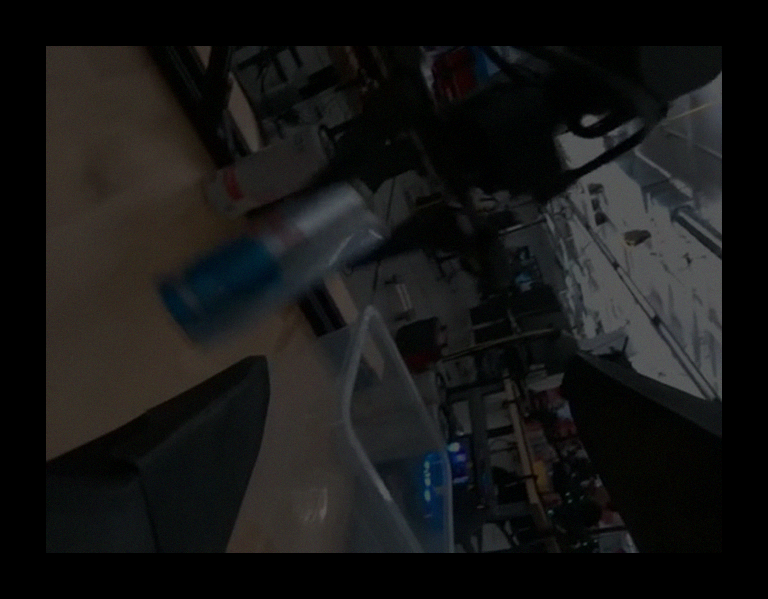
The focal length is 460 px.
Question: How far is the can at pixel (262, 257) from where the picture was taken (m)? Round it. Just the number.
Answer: 0.25

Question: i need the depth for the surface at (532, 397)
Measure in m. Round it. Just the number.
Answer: 3.66

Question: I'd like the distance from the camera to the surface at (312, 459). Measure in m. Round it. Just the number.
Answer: 0.56

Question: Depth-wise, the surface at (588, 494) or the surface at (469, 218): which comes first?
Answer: surface at (469, 218)

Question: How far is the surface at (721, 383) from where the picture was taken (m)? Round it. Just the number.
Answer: 4.05

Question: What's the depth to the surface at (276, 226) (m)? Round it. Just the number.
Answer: 0.26

